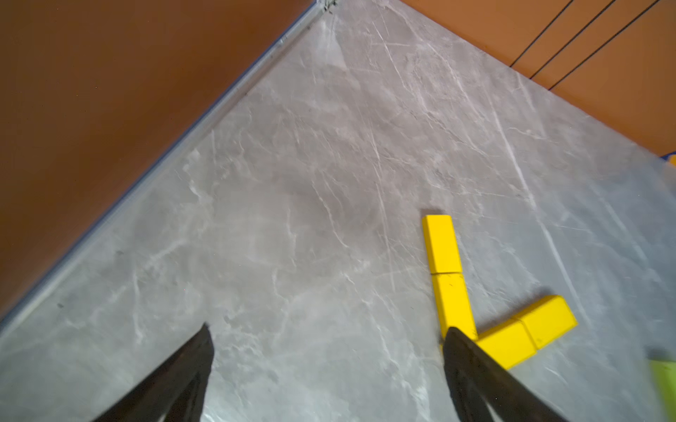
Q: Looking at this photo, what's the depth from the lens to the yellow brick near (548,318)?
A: roughly 25.1 centimetres
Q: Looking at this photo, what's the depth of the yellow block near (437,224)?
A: roughly 26.6 centimetres
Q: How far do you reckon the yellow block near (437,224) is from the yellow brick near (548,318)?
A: roughly 14.5 centimetres
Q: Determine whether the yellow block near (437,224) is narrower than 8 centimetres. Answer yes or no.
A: yes
